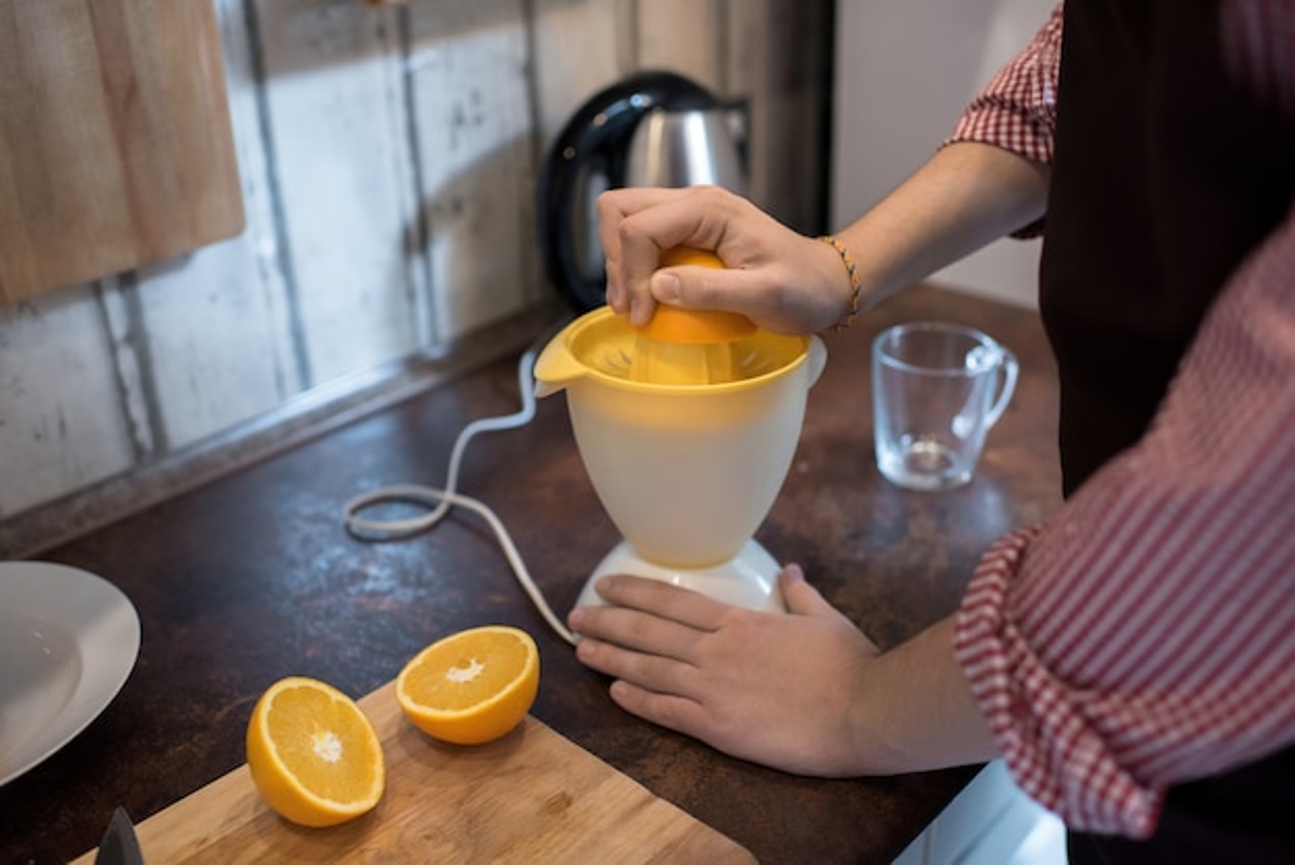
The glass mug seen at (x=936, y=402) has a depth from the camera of 129.6 centimetres.
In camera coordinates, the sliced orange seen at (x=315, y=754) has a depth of 98.9 centimetres.
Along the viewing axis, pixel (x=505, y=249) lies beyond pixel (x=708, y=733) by 44.5 centimetres.
